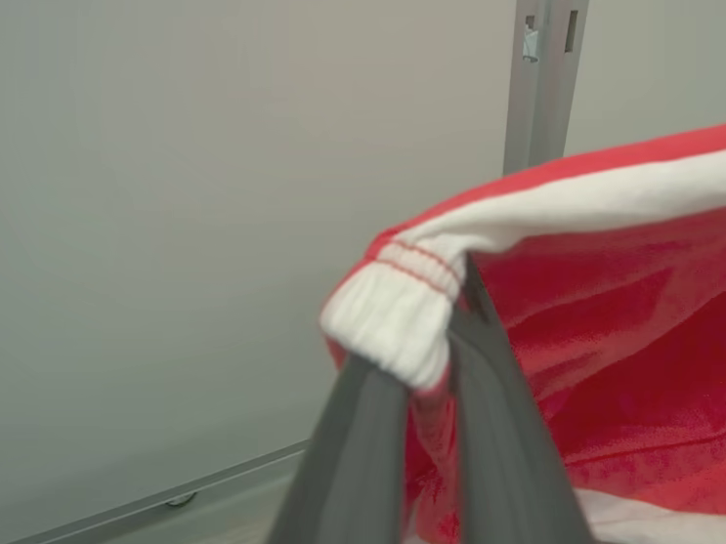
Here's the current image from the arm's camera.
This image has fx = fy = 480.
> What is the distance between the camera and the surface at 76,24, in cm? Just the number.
27.1
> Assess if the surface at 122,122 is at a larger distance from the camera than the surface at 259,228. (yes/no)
No
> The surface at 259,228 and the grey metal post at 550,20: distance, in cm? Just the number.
27.9
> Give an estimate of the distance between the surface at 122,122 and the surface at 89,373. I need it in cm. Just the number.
21.2
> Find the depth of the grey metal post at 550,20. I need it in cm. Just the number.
33.7
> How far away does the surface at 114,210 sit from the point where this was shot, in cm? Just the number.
34.1
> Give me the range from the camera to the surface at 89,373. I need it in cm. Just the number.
40.9
